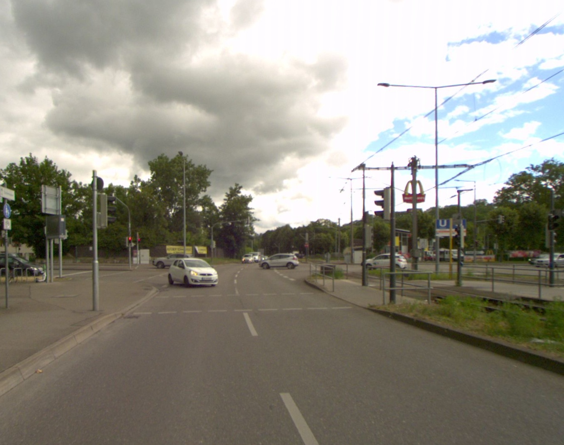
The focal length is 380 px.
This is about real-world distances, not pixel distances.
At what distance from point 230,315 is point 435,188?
20.8 m

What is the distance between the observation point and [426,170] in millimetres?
27602

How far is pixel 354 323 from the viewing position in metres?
9.40

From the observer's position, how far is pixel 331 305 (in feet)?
41.7

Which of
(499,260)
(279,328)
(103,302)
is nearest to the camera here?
(279,328)

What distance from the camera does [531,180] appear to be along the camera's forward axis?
69.8m

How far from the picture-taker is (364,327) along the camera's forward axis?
8.89 m

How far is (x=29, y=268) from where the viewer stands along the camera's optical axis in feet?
81.1

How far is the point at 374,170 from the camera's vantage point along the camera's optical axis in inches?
1080

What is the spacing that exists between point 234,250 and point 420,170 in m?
46.8

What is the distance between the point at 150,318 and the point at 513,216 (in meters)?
65.1

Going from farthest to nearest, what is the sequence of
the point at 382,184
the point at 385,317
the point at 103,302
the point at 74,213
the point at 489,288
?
the point at 74,213
the point at 382,184
the point at 489,288
the point at 103,302
the point at 385,317

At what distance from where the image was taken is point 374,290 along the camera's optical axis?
1649 cm

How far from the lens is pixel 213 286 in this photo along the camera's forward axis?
19.0 m

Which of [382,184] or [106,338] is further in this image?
[382,184]

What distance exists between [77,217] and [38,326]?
47.6 metres

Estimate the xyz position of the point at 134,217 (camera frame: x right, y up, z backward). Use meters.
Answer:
(-21.01, 0.72, -51.30)

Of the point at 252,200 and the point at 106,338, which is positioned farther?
the point at 252,200

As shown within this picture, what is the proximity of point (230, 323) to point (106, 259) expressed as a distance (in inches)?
1626

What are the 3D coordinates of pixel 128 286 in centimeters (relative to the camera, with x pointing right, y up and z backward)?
(-810, -333, -1869)

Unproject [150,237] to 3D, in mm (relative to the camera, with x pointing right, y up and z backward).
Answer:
(-17496, -1996, -47917)

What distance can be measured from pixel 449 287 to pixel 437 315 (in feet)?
32.5

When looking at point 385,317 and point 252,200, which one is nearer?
point 385,317
